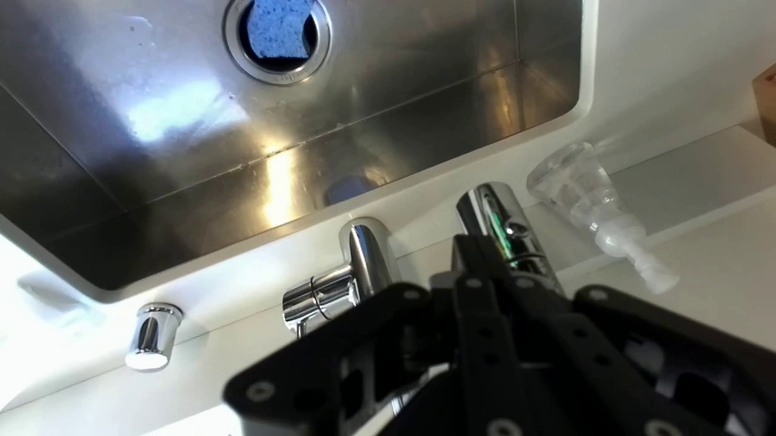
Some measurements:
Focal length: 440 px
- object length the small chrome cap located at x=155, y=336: 7.2 centimetres
